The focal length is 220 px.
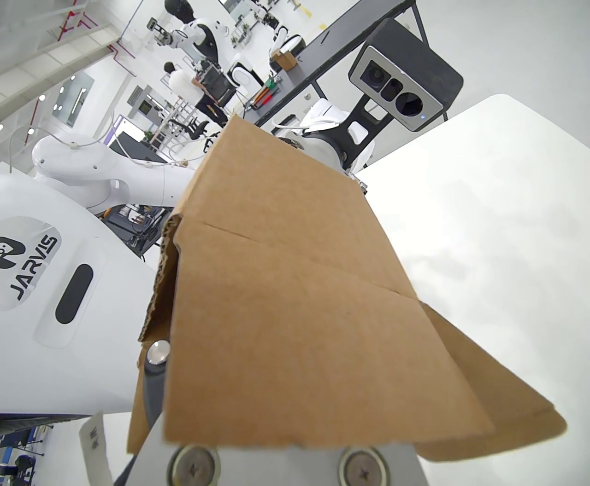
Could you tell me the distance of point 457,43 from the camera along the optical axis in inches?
64.55

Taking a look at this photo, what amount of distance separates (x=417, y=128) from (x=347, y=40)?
0.812 m

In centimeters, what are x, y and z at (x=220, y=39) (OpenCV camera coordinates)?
(-60.5, -169.9, 186.9)

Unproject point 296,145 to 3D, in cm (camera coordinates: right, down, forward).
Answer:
(0.6, -7.3, 18.4)

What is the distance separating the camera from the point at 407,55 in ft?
0.425

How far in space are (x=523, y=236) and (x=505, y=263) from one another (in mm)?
61

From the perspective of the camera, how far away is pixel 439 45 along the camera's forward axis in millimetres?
1759

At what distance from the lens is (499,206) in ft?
1.377

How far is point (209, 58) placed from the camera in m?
1.881

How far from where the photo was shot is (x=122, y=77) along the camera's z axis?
5.150 meters

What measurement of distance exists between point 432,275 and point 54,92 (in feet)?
24.182

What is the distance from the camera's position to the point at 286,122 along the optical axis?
0.873 meters

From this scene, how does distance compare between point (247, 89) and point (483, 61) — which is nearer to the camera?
point (483, 61)

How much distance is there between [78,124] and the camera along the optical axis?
4.797 meters

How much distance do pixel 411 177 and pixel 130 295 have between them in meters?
0.657

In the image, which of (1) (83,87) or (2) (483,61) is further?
(1) (83,87)

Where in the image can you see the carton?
(286, 298)

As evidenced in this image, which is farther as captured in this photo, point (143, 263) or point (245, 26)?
point (245, 26)
